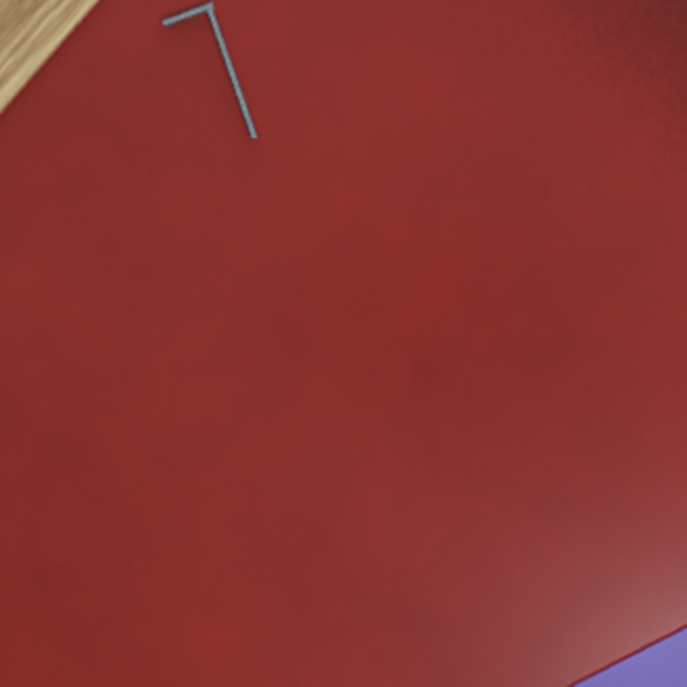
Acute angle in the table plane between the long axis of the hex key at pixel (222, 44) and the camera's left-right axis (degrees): 71 degrees
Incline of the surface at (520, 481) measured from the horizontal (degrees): 0 degrees
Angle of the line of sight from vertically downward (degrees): 6 degrees
